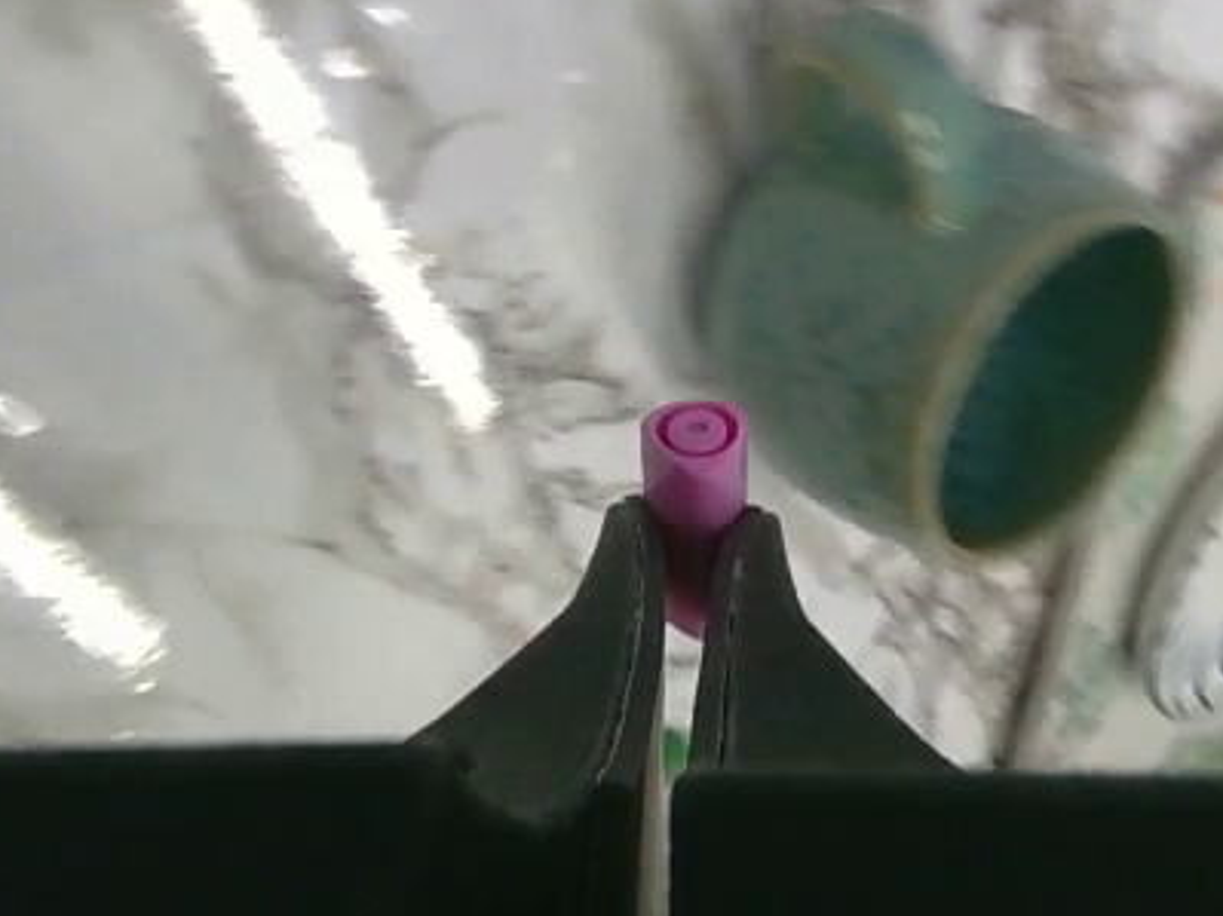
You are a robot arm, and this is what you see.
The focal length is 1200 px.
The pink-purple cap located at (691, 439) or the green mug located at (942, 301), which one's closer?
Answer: pink-purple cap
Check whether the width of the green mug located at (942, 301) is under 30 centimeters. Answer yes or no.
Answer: Yes.
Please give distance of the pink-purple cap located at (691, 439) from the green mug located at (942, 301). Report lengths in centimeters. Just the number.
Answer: 11.8
